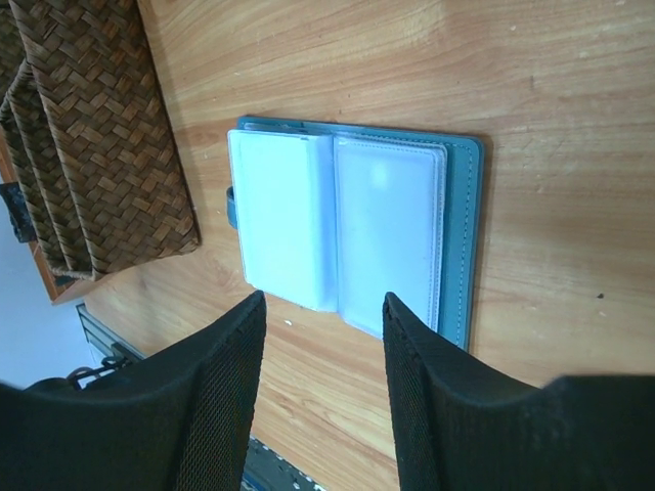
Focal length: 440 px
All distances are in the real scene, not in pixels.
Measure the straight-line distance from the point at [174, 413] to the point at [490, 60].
14 cm
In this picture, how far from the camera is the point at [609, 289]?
14 cm
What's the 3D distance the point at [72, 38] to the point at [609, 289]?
34 cm
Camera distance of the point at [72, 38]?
29 cm
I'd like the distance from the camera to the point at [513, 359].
18 cm
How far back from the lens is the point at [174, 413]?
7 cm
